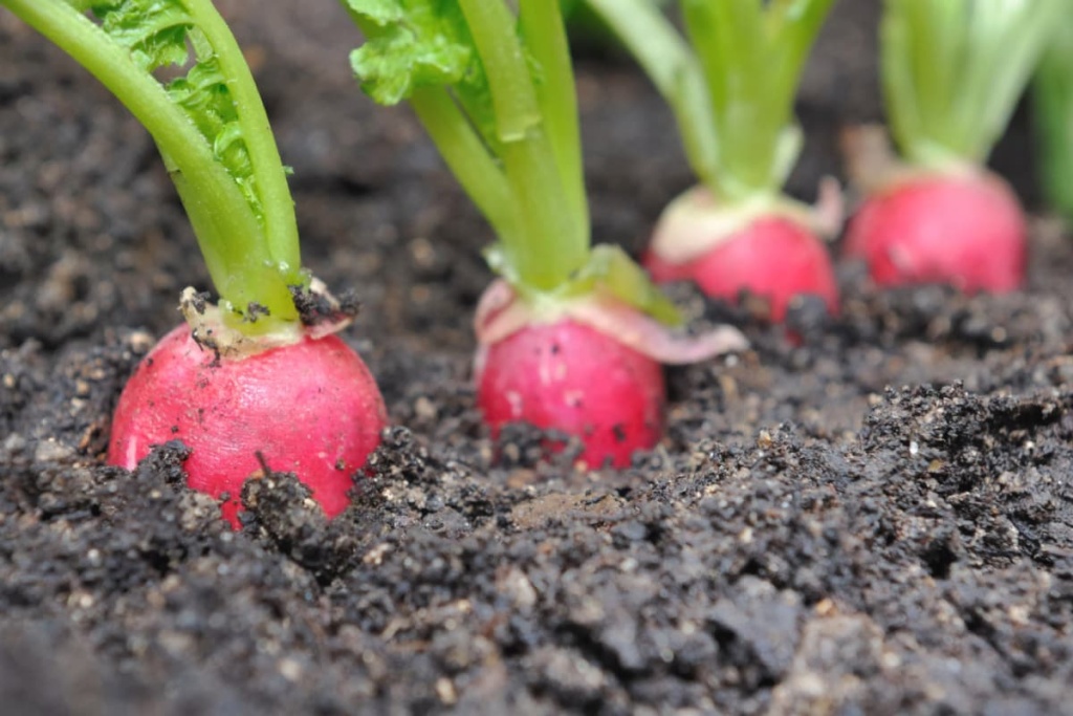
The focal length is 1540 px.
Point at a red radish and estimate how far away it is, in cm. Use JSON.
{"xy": [253, 414], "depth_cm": 15.9}
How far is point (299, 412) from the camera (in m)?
0.160
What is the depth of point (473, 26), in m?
0.162
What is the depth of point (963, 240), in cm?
22.6
